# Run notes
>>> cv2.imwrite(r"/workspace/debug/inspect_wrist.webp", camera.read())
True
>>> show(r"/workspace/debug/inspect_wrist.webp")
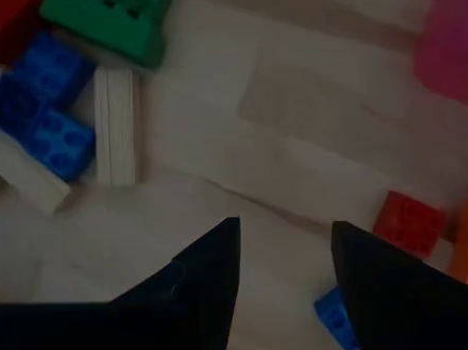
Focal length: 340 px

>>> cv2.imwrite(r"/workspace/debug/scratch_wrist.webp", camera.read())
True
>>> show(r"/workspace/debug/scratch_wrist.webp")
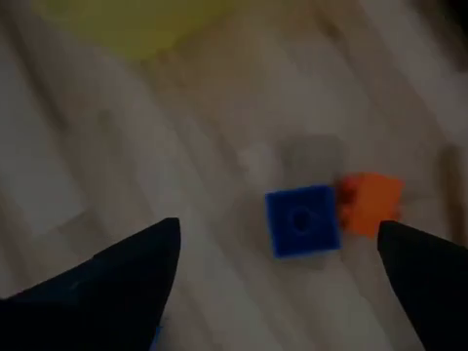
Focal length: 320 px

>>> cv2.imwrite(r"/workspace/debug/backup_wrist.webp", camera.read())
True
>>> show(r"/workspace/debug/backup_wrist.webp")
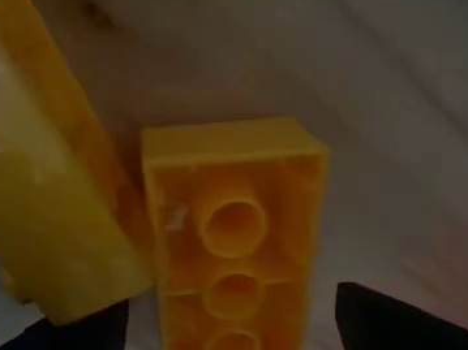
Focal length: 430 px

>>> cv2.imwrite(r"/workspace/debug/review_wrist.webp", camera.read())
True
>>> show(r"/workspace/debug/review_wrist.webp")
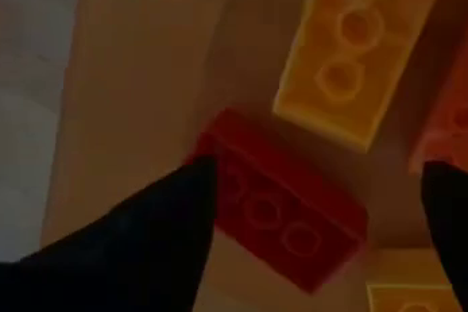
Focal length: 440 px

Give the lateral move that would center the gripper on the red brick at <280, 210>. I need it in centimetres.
left: 1.2 centimetres
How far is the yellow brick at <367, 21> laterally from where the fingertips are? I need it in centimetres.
right: 1.3 centimetres
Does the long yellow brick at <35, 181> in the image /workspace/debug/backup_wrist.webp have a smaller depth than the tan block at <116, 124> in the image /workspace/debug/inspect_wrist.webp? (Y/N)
Y
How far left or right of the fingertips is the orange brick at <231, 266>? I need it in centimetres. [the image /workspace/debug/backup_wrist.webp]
left: 0.4 centimetres
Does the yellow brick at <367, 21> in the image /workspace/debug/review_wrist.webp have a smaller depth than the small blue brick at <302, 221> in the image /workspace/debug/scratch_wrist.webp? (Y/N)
Y
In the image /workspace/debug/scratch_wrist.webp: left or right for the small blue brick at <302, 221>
right
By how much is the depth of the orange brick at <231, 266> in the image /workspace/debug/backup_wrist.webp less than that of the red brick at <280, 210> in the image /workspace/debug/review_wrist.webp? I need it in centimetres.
6.4 centimetres
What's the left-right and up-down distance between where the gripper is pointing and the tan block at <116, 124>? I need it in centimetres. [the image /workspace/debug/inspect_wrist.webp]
left: 10.0 centimetres; up: 1.0 centimetres
